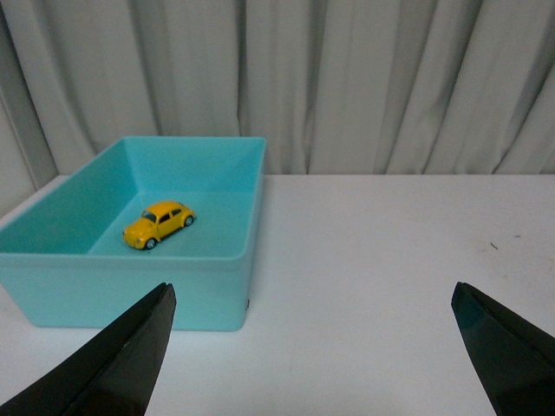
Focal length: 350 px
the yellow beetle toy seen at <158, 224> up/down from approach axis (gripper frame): 0.179 m down
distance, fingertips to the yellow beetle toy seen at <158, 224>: 0.407 m
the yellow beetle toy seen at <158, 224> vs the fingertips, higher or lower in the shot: higher
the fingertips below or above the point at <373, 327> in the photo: above
